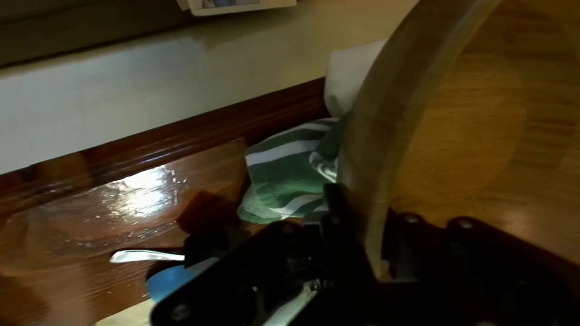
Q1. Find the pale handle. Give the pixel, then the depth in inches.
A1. (144, 256), 14.3 inches

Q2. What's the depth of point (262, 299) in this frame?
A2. About 4.2 inches.

